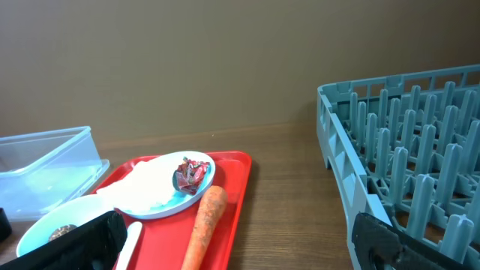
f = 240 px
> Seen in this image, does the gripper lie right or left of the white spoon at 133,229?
Right
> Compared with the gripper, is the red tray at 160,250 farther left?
Yes
